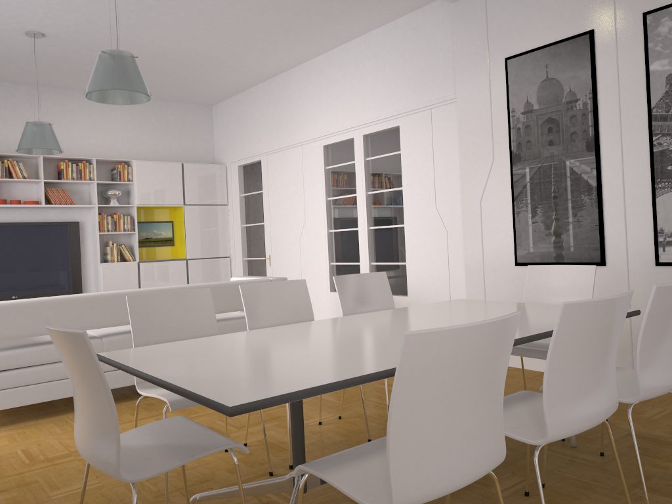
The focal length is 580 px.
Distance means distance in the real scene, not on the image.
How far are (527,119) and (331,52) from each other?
122 inches

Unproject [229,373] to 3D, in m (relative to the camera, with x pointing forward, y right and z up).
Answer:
(1.99, -0.36, -0.45)

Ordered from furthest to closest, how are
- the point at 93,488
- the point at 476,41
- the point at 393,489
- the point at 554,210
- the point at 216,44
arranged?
the point at 216,44
the point at 476,41
the point at 554,210
the point at 93,488
the point at 393,489

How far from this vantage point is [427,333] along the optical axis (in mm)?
1421

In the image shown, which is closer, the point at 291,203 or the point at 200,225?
the point at 291,203

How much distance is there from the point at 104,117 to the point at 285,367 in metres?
7.59

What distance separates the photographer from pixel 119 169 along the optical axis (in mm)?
8325

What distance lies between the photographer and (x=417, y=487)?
1.49m

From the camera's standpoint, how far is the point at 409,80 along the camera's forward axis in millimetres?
6104

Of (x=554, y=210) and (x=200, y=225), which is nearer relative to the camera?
(x=554, y=210)

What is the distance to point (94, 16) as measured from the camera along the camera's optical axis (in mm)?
5763

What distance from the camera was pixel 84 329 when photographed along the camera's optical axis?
430 cm

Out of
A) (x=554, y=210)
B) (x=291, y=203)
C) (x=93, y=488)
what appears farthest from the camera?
(x=291, y=203)

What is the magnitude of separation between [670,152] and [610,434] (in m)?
2.52

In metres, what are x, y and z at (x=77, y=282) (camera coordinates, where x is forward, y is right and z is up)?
(8.05, -3.58, -0.59)

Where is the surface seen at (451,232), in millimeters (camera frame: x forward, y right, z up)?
(5732, 1135, 71)

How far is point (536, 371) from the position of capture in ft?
15.9

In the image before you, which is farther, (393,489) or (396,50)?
(396,50)

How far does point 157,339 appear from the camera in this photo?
3.04 metres

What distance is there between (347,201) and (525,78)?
9.13 ft

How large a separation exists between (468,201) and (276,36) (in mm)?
2966

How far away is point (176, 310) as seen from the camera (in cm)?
317

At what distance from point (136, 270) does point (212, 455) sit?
562 cm
